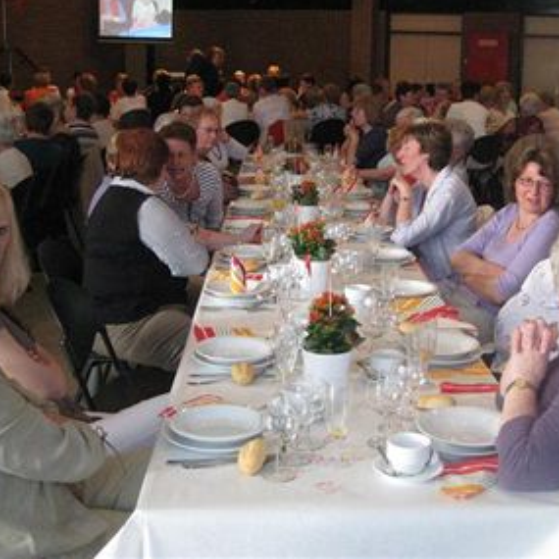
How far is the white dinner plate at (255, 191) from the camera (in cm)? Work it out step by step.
Edge pixels: (240, 191), (271, 191)
Actual size ≈ 21.6 cm
Size in the image = 271 − 240 = 31 px
Focal length ≈ 970 px
Depth = focal length × actual size ÷ size in the image = 970 × 21.6 ÷ 31 = 675.9 cm
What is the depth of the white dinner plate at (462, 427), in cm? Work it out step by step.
Edge pixels: (416, 422), (499, 426)
Actual size ≈ 20.0 cm
Size in the image = √((499 − 416)² + (426 − 422)²) = 83 px
Depth = focal length × actual size ÷ size in the image = 970 × 20.0 ÷ 83 = 233.7 cm
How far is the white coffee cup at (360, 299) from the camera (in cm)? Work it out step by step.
Edge pixels: (356, 283), (356, 315)
Actual size ≈ 10.8 cm
Size in the image = 315 − 283 = 32 px
Depth = focal length × actual size ÷ size in the image = 970 × 10.8 ÷ 32 = 327.4 cm
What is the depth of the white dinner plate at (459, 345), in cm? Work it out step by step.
Edge pixels: (435, 344), (479, 344)
Actual size ≈ 13.6 cm
Size in the image = 479 − 435 = 44 px
Depth = focal length × actual size ÷ size in the image = 970 × 13.6 ÷ 44 = 299.8 cm
